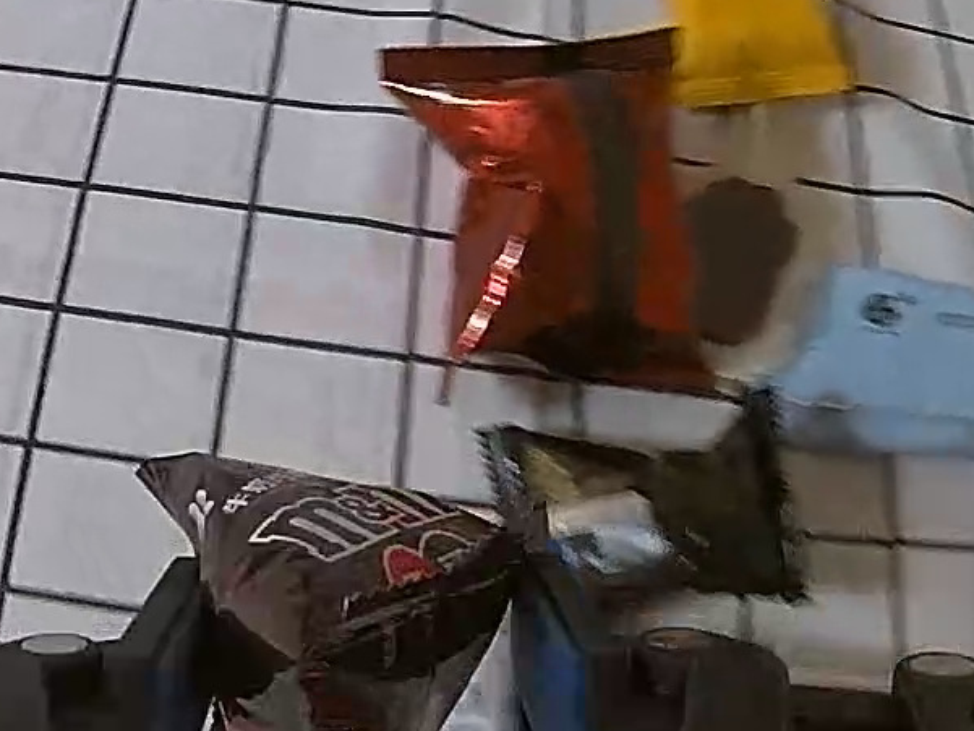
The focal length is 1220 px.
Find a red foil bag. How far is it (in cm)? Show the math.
Position in the image: (571, 260)
Edges: (525, 46), (566, 375)
Span in the image = √((566 − 525)² + (375 − 46)²) = 332 px
Physical span ≈ 8.8 cm
Depth = focal length × physical span / span in the image = 1220 × 8.8 / 332 = 32.3 cm
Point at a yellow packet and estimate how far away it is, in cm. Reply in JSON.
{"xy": [751, 25], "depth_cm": 36.7}
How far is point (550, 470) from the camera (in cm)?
30.0
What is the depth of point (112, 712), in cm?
10.0
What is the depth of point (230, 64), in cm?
36.4
